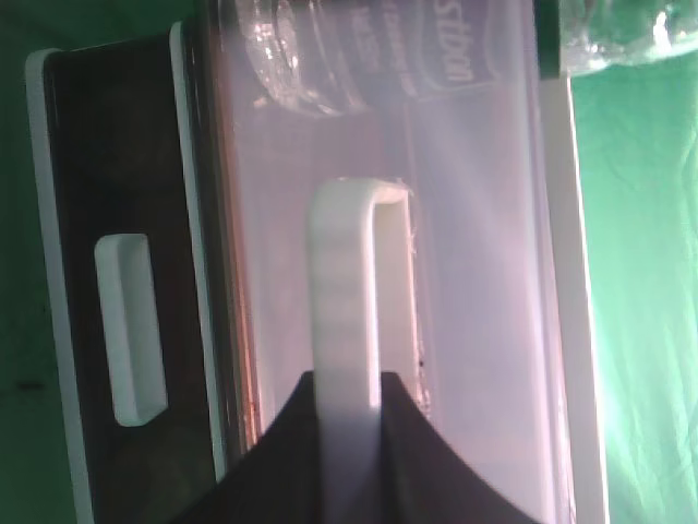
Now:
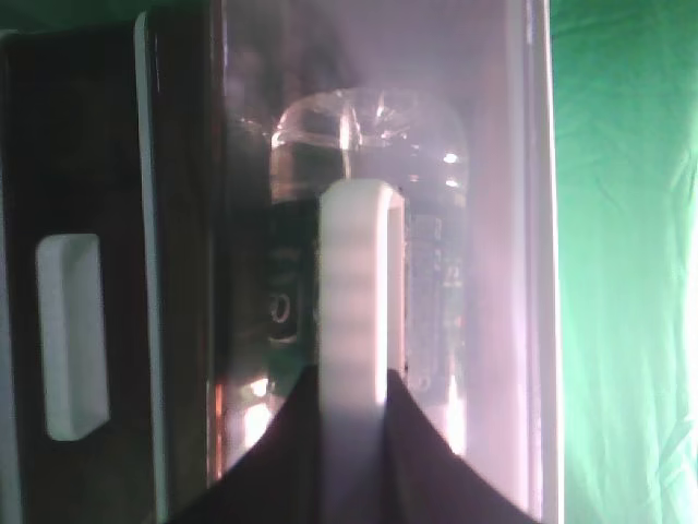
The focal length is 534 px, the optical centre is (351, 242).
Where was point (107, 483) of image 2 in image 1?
[167, 468]
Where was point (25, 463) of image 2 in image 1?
[88, 455]
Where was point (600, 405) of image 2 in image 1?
[626, 380]
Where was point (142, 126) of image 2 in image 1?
[183, 131]
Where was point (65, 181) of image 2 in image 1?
[114, 187]
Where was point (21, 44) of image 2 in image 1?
[63, 62]
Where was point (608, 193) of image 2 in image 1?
[620, 174]
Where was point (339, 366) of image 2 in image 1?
moved
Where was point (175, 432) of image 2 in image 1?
[230, 415]
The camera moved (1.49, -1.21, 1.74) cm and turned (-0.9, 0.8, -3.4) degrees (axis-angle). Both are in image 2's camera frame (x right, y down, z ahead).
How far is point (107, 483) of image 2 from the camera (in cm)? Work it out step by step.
Match in image 1: (167, 468)
Lens distortion: small
With the camera's turn undone = (167, 468) rotated by (0.9, -0.8, 3.4) degrees = (147, 448)
Shift in x = 147 - 107 = 40 px
Pixels from centre = 147 - 351 = -204 px
Depth = (focal length · move right - pixels from centre · move ahead) / shift = (534 · 1.49 - (-204) · 1.74) / 40 = (795.66 - (-354.96)) / 40 = 1150.62 / 40 = 28.8 cm
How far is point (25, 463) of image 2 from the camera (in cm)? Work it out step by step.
Match in image 1: (88, 455)
Lens distortion: small
With the camera's turn undone = (88, 455) rotated by (0.9, -0.8, 3.4) degrees = (68, 431)
Shift in x = 68 - 25 = 43 px
Pixels from centre = 68 - 351 = -283 px
Depth = (focal length · move right - pixels from centre · move ahead) / shift = (534 · 1.49 - (-283) · 1.74) / 43 = (795.66 - (-492.42)) / 43 = 1288.08 / 43 = 30.0 cm
